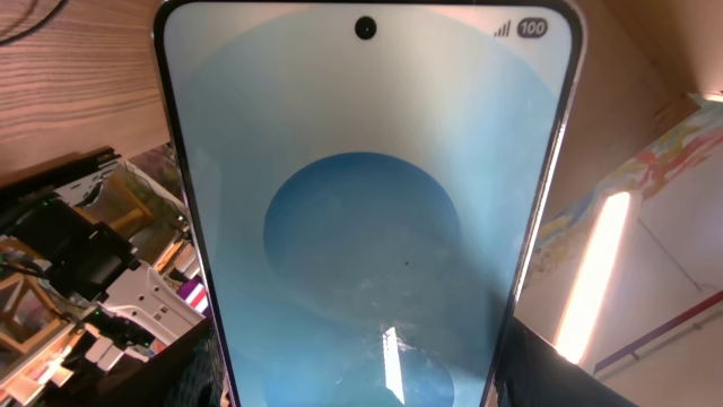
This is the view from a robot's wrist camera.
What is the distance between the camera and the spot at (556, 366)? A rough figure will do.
7 cm
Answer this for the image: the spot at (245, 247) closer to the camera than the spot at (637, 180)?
yes
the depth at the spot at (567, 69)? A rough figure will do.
7 cm
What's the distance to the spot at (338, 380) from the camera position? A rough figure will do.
10 cm
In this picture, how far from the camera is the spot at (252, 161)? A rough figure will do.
8 cm
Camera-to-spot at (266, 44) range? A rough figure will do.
7 cm
